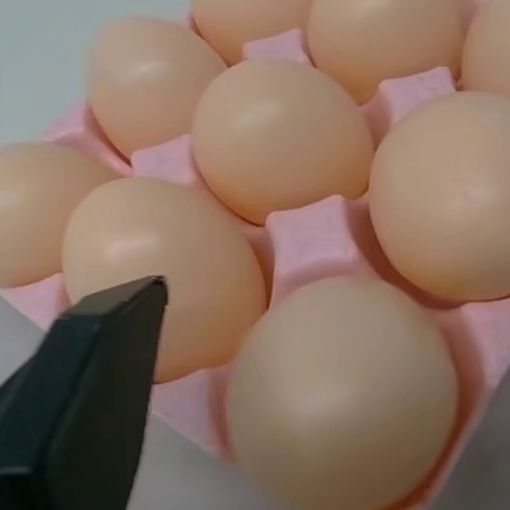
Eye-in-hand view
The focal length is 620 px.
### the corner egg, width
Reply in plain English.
Roughly 38 mm.

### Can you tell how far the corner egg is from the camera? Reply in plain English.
The depth is 92 mm.

